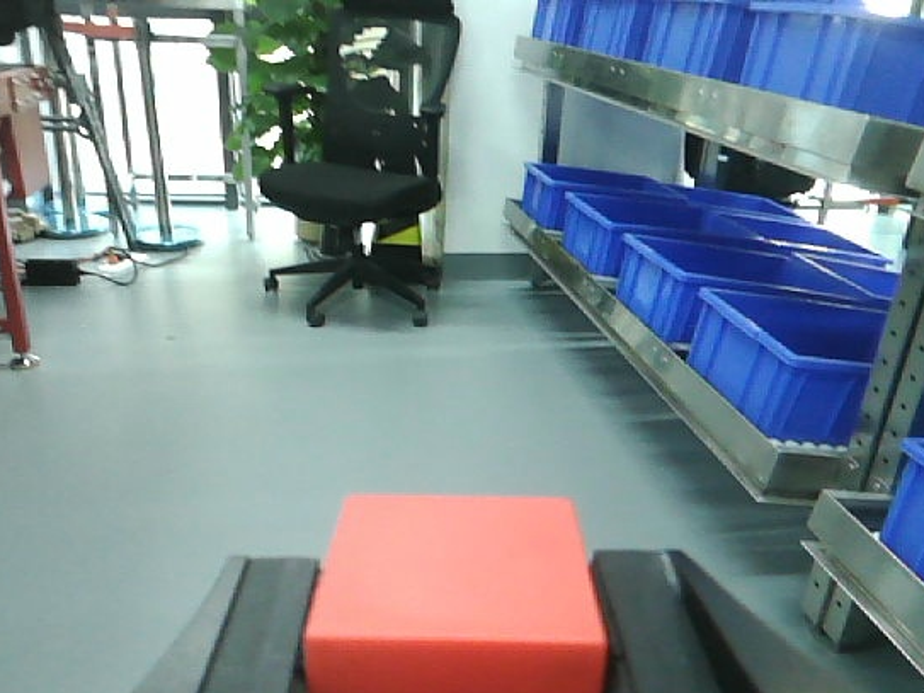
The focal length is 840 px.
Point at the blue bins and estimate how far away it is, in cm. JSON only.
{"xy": [778, 349], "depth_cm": 144.1}
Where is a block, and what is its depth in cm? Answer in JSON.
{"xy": [456, 666], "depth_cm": 8.9}
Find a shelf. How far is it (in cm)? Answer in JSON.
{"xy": [715, 435], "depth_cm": 157.5}
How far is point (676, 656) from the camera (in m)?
0.090
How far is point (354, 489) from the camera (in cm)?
192.5
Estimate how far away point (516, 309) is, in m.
3.059
